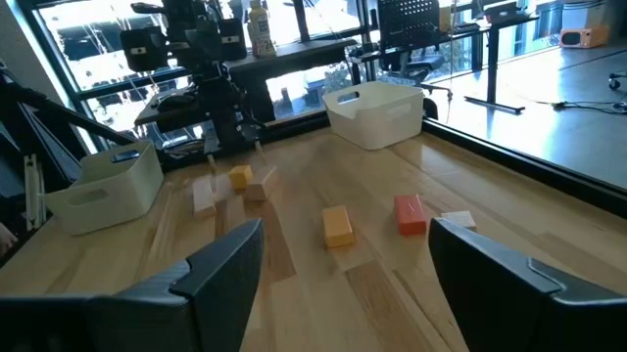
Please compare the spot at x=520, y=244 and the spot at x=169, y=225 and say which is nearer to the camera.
The spot at x=520, y=244.
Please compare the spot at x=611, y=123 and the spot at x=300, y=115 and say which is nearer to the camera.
The spot at x=300, y=115.
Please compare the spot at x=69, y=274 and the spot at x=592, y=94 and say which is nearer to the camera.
The spot at x=69, y=274.
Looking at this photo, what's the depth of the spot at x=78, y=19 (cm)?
289.3 cm.
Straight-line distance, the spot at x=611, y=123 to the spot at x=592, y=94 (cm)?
72.2 cm.
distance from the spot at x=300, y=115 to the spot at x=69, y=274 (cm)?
59.5 cm.
